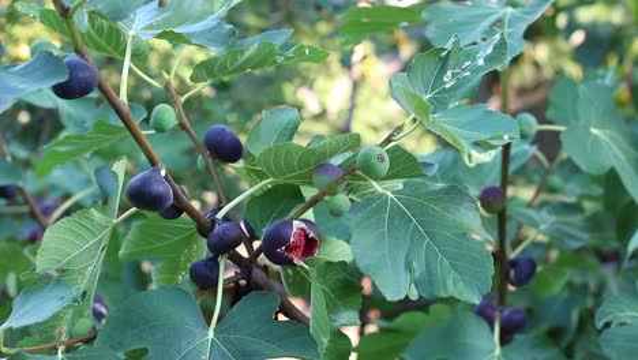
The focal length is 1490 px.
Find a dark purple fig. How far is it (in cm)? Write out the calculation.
Pixel: (291, 242)
Opposite edges: (262, 247), (319, 235)
Size in the image = √((319 - 262)² + (247 - 235)²) = 58 px
True size ≈ 4.1 cm
Depth = focal length · true size / size in the image = 1490 · 4.1 / 58 = 105.3 cm
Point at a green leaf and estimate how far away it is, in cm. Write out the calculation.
Pixel: (421, 242)
Opposite edges: (349, 216), (492, 267)
Size in the image = √((492 - 349)² + (267 - 216)²) = 152 px
True size ≈ 10.8 cm
Depth = focal length · true size / size in the image = 1490 · 10.8 / 152 = 105.9 cm
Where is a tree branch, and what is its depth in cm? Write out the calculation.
Pixel: (196, 142)
Opposite edges: (166, 83), (226, 202)
Size in the image = √((226 - 166)² + (202 - 83)²) = 133 px
True size ≈ 10.0 cm
Depth = focal length · true size / size in the image = 1490 · 10.0 / 133 = 112.0 cm
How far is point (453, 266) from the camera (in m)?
1.051
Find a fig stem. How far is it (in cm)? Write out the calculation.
Pixel: (505, 194)
Opposite edges: (502, 306), (505, 71)
Size in the image = √((505 - 502)² + (306 - 71)²) = 235 px
True size ≈ 21.3 cm
Depth = focal length · true size / size in the image = 1490 · 21.3 / 235 = 135.1 cm
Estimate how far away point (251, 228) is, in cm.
111.6
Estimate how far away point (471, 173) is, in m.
1.499
